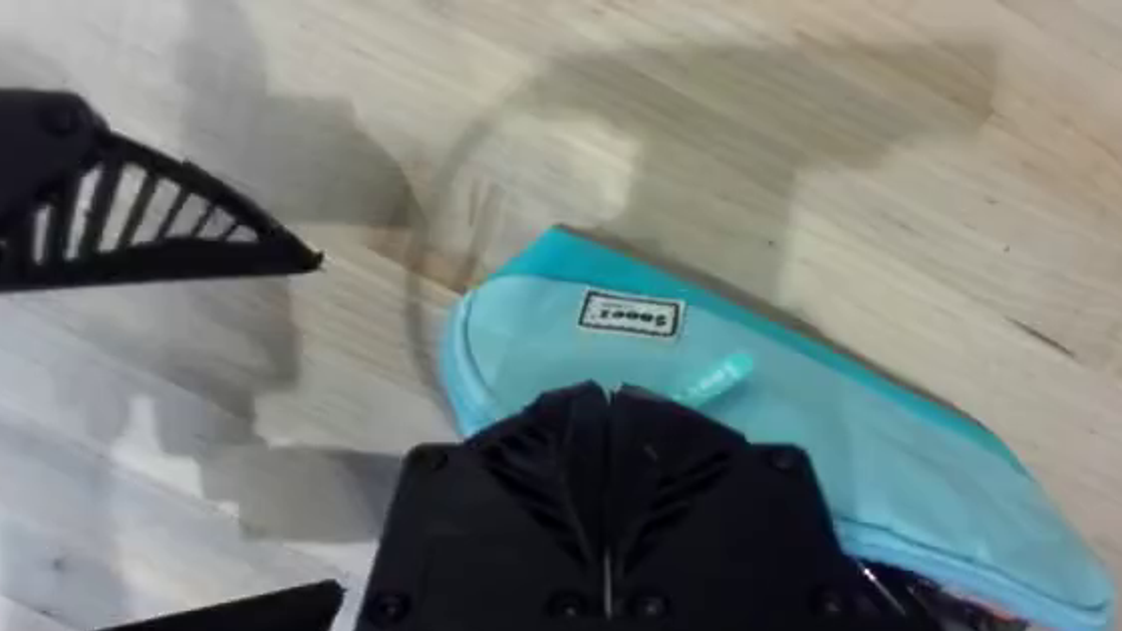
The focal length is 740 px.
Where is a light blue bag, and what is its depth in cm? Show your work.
Position in the image: (581, 318)
Opposite edges: (453, 311), (1059, 513)
Span in the image = sqrt((1059 - 453)^2 + (513 - 311)^2) = 639 px
Real span: about 21.3 cm
Depth = focal length * real span / span in the image = 740 * 21.3 / 639 = 24.7 cm
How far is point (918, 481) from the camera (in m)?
0.221
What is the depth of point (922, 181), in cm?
26.9
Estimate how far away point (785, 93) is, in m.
0.265
